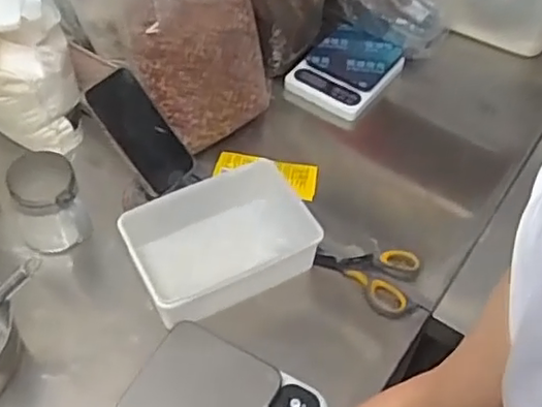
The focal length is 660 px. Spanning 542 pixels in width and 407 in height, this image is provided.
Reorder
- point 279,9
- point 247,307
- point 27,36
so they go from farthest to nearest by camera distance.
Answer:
point 279,9
point 27,36
point 247,307

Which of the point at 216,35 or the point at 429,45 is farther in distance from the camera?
the point at 429,45

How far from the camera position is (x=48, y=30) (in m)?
0.905

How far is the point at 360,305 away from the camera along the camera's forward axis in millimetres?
820

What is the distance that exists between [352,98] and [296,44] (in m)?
0.132

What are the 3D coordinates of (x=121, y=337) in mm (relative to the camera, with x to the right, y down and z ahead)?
(-177, 158, 772)

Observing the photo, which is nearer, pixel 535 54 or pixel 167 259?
pixel 167 259

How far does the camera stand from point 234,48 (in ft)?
2.983

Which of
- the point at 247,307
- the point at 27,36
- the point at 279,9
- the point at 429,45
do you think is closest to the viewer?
the point at 247,307

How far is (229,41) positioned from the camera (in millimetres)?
900

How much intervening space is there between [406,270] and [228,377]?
0.914ft

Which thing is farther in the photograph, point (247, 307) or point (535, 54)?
point (535, 54)

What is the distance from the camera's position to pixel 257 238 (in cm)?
87.5

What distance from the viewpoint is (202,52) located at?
0.865m

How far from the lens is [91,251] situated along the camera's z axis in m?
0.873

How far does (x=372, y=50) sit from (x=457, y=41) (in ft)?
0.515

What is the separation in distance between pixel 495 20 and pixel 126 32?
643mm

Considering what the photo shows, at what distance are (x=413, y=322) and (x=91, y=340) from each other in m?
0.391

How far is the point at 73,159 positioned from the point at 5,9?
0.748 ft

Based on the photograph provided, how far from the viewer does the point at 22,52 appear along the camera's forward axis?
90.5 cm

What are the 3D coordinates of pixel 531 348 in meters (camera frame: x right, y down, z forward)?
(0.124, 0.069, 0.317)

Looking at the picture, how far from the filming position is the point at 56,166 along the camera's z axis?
82.4 centimetres

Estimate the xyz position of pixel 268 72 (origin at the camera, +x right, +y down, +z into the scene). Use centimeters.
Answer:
(-0.4, -21.6, 108.7)
